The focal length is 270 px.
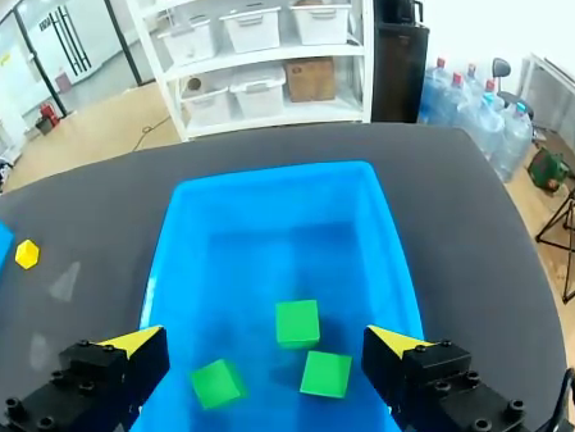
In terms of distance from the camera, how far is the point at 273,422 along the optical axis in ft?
0.512

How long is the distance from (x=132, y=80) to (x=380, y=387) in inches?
148.33

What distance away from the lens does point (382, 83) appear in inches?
52.58

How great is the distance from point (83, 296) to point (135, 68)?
345.3 cm

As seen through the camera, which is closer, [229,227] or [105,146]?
[229,227]

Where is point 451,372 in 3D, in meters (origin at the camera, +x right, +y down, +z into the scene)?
(0.052, 0.047, 0.062)

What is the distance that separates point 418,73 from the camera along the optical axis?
126.5cm

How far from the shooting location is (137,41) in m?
2.370

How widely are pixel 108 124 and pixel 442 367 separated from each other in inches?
117.40

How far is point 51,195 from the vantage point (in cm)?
38.9

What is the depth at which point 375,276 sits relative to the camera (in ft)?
0.656

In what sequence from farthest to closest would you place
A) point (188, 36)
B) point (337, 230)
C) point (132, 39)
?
point (132, 39), point (188, 36), point (337, 230)

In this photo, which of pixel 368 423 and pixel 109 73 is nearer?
pixel 368 423

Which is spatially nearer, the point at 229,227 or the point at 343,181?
the point at 343,181

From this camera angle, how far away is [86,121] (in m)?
2.454

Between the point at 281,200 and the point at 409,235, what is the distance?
132 millimetres

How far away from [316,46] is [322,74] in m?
0.253

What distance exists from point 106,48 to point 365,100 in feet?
10.491

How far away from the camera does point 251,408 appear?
0.539 ft

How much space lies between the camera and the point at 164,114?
6.655ft

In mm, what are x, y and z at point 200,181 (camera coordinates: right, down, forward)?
(-75, -31, 225)

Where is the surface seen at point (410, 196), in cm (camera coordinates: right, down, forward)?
(13.8, -2.3, 28.2)

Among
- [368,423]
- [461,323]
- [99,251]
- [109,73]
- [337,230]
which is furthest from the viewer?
[109,73]
